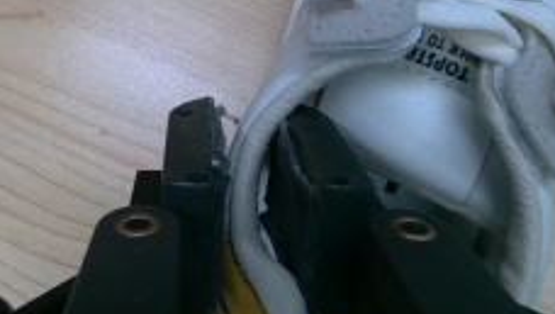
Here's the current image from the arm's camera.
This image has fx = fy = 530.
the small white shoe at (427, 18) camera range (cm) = 9.0
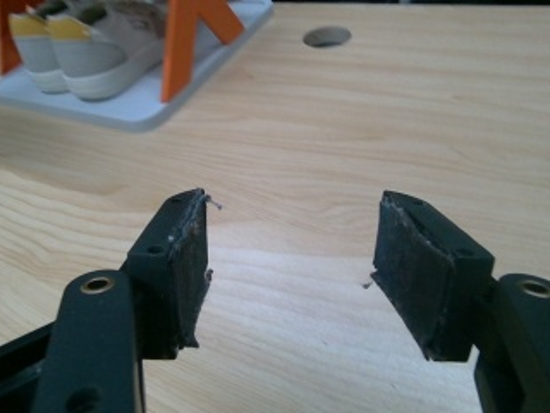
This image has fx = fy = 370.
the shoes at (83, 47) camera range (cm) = 30.3
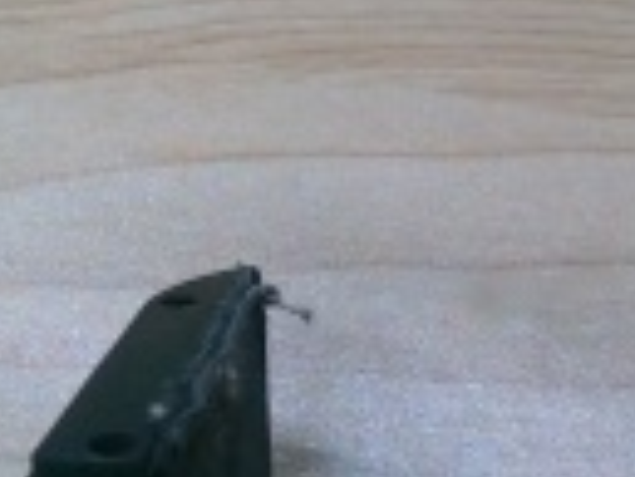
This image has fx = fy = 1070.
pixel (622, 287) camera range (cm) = 11.8
